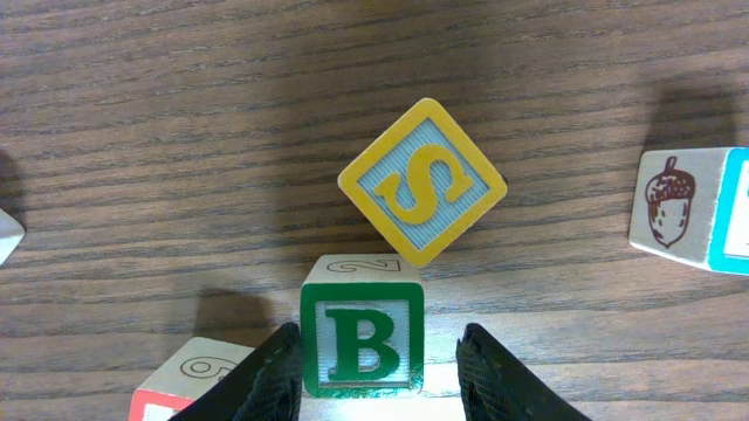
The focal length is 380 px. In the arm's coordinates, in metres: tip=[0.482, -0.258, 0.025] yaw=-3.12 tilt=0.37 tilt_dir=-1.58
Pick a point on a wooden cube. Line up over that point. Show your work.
Wooden cube: pixel (363, 292)
Where the gripper would land: (373, 345)
Gap right in the picture ~ -0.002 m
Gap up in the picture ~ 0.015 m
Picture right, in the arm's axes = (cos(yaw), sin(yaw)) = (cos(-3.12), sin(-3.12)) = (-1.000, -0.022)
Picture up, in the arm's axes = (-sin(yaw), cos(yaw)) = (0.022, -1.000)
Move = gap right * picture right + gap up * picture up = -0.002 * (-1.000, -0.022) + 0.015 * (0.022, -1.000) = (0.002, -0.015) m
Goal = tip + move = (0.482, -0.258) + (0.002, -0.015) = (0.484, -0.273) m
Distance to move = sqrt(0.002**2 + (-0.015)**2) = 0.015 m
Lined up before the move (within 0.02 m)? 0.015 < 0.02, so yes
